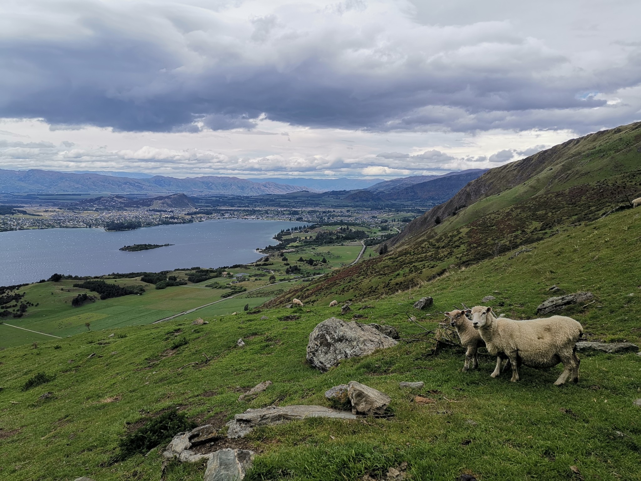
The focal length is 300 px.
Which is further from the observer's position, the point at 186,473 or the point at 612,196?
the point at 612,196

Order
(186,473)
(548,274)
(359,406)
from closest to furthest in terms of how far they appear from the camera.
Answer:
(186,473) < (359,406) < (548,274)

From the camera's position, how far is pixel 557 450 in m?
6.87

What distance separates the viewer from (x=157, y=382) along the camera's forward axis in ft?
65.5

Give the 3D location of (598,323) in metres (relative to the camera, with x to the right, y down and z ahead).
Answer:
(13.61, 4.07, 14.83)

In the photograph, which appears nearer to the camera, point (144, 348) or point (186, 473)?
point (186, 473)

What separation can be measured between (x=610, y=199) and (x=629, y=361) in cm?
5804

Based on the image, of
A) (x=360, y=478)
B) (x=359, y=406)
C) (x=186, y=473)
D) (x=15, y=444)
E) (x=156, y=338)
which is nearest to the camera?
(x=360, y=478)

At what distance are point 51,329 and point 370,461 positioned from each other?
9657 cm

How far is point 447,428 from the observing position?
8.08 metres

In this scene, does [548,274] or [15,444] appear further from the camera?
[548,274]

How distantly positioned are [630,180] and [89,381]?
8540cm

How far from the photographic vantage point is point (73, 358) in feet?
94.6

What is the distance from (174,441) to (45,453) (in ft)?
28.1

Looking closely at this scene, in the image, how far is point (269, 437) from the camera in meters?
8.80

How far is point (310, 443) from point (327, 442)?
1.56 feet

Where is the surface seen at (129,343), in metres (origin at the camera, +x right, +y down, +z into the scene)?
(-19.08, 10.30, 30.22)

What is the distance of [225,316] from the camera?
35.1m

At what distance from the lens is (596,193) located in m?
58.3

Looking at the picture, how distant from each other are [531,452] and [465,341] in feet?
18.3

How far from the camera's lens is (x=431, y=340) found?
15.7m

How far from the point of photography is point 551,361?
9891 mm

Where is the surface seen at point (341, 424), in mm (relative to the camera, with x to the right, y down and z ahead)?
(621, 5332, 8758)
